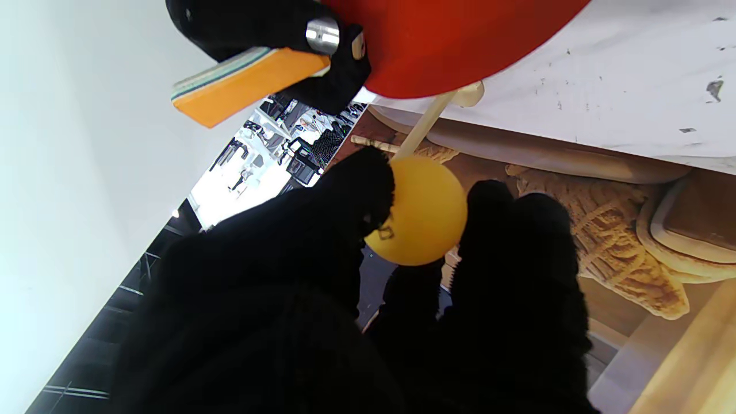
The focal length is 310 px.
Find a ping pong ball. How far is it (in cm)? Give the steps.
Location: (420, 232)
Edges: (404, 265), (438, 163)
Size in the image = sqrt((438 - 404)**2 + (265 - 163)**2) = 108 px
Physical size ~ 3.8 cm
Distance = focal length * physical size / size in the image = 310 * 3.8 / 108 = 10.9 cm
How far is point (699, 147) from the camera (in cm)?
30.7
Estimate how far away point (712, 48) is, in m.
0.21
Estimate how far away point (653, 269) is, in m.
0.38
